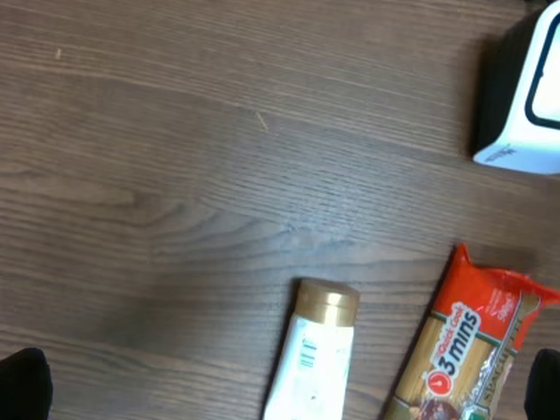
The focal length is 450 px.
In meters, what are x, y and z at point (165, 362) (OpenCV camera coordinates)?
(-0.093, 0.124, 0.363)

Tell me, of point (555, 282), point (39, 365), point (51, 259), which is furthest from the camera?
point (555, 282)

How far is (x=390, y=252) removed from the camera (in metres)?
0.393

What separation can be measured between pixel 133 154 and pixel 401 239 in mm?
239

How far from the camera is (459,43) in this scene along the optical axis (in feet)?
1.355

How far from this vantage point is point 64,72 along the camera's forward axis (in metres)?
0.367

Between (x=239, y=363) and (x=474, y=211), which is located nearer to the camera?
(x=239, y=363)

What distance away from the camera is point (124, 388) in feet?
1.173

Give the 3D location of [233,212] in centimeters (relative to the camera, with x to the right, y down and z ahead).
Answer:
(-3.9, 0.2, 37.7)

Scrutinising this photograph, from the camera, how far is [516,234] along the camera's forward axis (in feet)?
1.341

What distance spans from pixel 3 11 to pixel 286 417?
396 mm

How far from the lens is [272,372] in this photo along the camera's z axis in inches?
14.68

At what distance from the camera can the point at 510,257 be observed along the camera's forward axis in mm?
407

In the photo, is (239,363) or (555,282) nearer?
(239,363)

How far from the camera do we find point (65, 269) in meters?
0.358

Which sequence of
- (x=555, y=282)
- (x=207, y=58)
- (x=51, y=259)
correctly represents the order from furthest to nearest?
(x=555, y=282), (x=207, y=58), (x=51, y=259)

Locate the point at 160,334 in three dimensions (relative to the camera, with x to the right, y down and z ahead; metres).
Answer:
(-0.097, 0.101, 0.364)

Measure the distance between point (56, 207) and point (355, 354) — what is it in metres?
0.275

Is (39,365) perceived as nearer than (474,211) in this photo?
Yes

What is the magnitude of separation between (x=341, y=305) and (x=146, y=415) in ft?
0.593

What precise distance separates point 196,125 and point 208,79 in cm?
4.1

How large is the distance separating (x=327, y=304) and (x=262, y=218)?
91 mm

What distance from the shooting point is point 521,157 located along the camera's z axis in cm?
37.4
